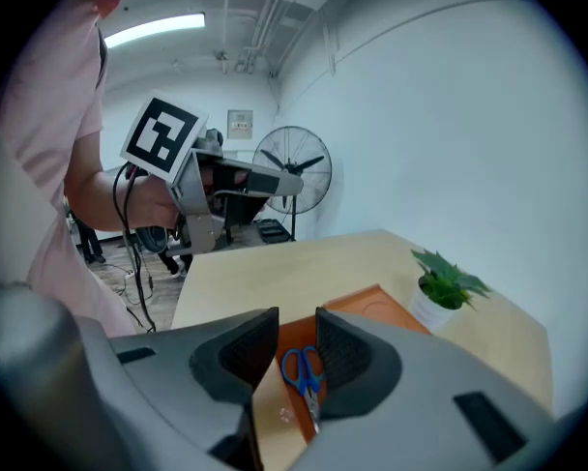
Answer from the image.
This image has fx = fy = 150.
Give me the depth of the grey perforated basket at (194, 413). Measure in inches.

I don't see a grey perforated basket.

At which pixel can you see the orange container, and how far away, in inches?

(364, 306), 8.9 inches

